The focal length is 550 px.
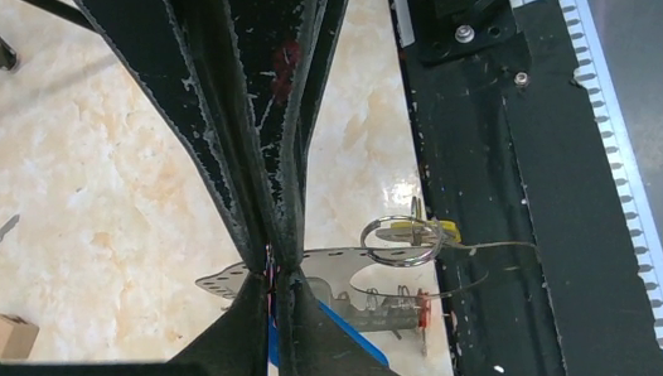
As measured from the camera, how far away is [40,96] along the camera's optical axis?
0.527m

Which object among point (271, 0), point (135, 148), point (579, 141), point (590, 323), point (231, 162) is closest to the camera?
point (271, 0)

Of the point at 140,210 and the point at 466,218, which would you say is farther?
the point at 140,210

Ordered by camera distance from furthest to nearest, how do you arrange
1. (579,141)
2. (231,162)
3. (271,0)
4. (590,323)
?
(579,141) → (590,323) → (231,162) → (271,0)

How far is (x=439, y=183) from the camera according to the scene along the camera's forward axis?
39.4 cm

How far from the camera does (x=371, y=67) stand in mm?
435

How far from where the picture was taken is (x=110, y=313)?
437 millimetres

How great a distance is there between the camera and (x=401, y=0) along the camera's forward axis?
443 mm

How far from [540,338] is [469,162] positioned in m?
0.124

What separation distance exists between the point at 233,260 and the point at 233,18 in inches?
13.85

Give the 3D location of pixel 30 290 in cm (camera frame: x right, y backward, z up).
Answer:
(-27.3, -46.5, -9.3)

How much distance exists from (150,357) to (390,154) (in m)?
0.245

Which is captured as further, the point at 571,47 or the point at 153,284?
the point at 153,284

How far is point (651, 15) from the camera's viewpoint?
38.6 centimetres

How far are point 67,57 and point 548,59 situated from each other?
1.446 feet

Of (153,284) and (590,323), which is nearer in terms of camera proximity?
(590,323)

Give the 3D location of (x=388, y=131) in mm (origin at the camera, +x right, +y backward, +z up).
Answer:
(42, -417, 42)

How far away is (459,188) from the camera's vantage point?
1.278 ft

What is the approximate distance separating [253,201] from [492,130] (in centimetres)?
30.7

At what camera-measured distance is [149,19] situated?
8.5 centimetres

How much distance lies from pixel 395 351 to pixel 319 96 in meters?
0.272

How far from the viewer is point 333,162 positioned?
42.1cm

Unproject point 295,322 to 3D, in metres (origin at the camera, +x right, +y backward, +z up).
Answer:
(-0.007, -0.101, -0.025)
